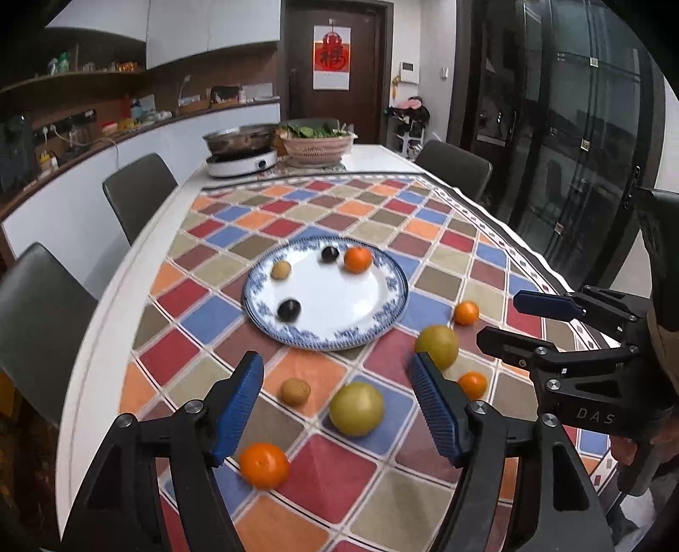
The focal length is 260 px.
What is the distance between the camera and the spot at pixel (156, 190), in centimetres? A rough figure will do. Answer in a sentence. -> Measured from the camera, the spot at pixel (156, 190) is 74 cm away.
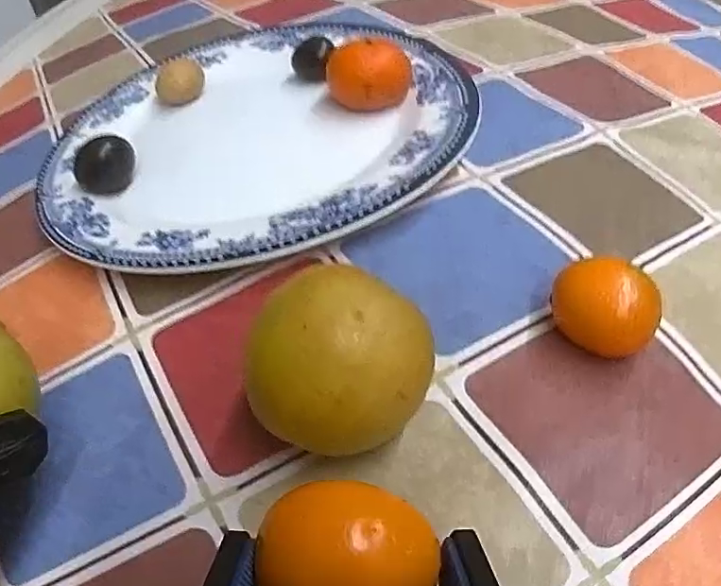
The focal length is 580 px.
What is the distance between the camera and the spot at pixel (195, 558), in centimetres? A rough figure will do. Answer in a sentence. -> Measured from the camera, the spot at pixel (195, 558) is 14 cm away.
